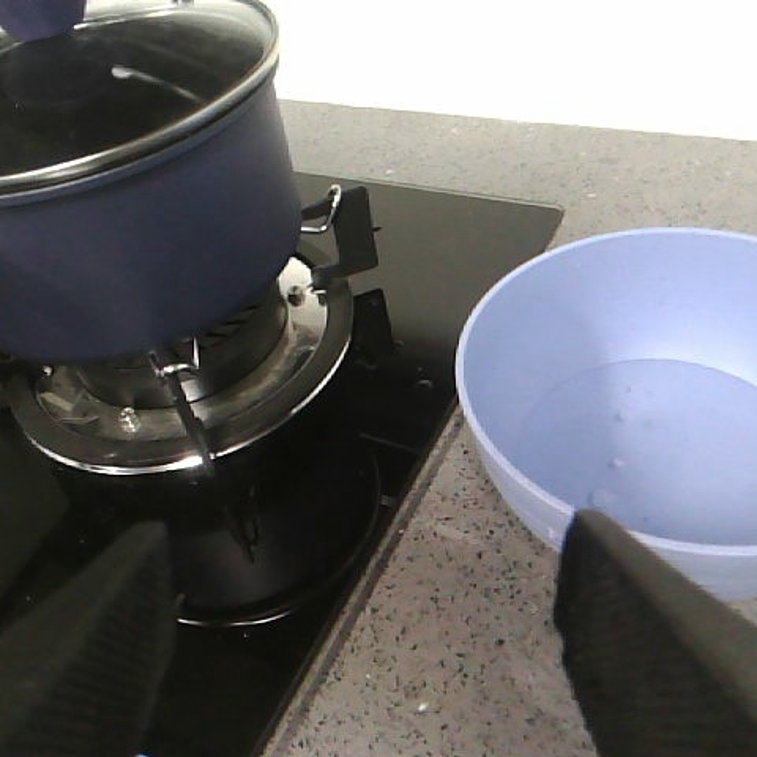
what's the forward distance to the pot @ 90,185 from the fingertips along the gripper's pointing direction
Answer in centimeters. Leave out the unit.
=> 15.8
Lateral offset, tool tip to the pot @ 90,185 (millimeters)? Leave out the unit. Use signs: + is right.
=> -89
